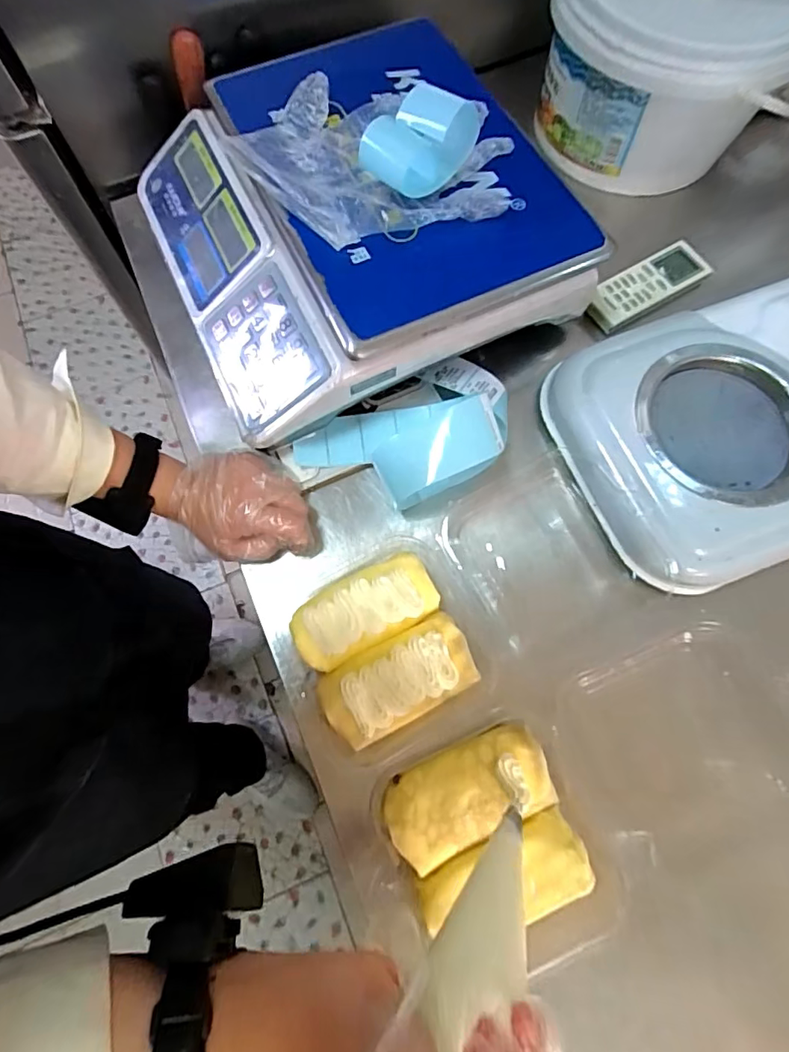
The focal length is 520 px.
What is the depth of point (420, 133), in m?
0.385
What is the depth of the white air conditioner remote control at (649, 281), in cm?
50.2
